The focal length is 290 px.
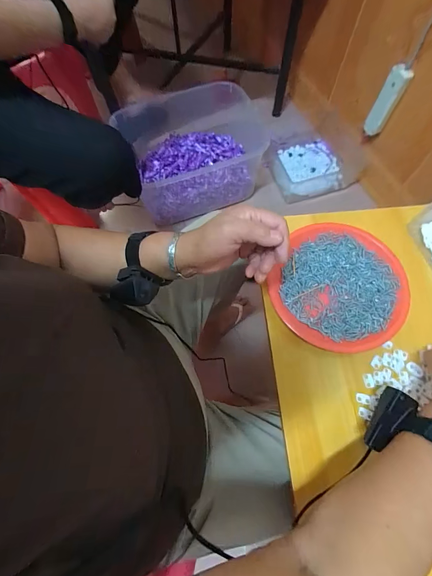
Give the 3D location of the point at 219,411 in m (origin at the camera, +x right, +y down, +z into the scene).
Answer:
(0.006, 0.201, 0.469)

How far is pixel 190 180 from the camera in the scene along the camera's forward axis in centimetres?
99.5

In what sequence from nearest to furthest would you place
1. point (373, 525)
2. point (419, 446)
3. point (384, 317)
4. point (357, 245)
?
point (373, 525) < point (419, 446) < point (384, 317) < point (357, 245)

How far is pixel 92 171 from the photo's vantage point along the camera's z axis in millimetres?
641

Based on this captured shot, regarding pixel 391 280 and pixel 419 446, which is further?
pixel 391 280

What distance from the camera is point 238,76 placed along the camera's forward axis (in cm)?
124.9

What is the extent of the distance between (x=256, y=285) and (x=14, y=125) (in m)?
0.749

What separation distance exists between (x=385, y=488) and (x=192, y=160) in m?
0.991

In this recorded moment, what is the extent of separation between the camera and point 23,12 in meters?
0.455

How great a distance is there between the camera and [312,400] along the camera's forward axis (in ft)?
1.332

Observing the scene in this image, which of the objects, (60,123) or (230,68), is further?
(230,68)

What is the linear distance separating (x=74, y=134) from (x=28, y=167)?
0.117 metres

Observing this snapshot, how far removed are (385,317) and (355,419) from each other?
0.475 ft

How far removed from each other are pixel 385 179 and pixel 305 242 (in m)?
0.830

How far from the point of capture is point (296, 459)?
366 mm

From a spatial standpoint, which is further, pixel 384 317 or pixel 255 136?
pixel 255 136

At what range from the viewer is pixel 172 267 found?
1.065ft

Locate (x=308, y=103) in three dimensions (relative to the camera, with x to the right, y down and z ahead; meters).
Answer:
(0.418, -0.836, 1.310)

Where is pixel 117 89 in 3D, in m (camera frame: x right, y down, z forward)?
(-0.305, -0.614, 0.897)

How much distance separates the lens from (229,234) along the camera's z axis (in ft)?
0.940

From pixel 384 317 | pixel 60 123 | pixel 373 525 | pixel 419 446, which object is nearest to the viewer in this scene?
pixel 373 525

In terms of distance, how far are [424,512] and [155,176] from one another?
3.488 feet

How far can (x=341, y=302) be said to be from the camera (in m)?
0.424
